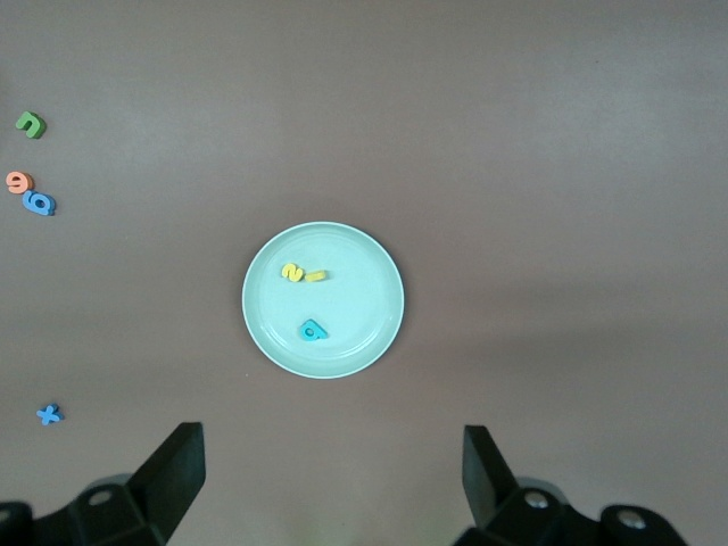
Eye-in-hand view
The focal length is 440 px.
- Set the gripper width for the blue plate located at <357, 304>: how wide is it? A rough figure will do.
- 197 mm
